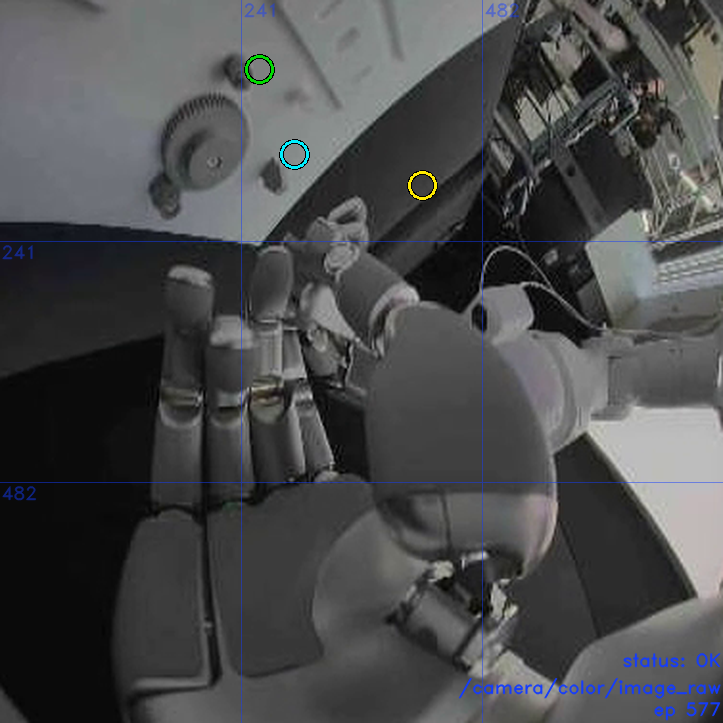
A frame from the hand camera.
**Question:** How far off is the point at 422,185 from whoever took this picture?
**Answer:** 53.6 cm.

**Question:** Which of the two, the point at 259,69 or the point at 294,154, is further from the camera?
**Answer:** The point at 294,154.

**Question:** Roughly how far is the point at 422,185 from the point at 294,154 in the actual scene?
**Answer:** 42.8 cm.

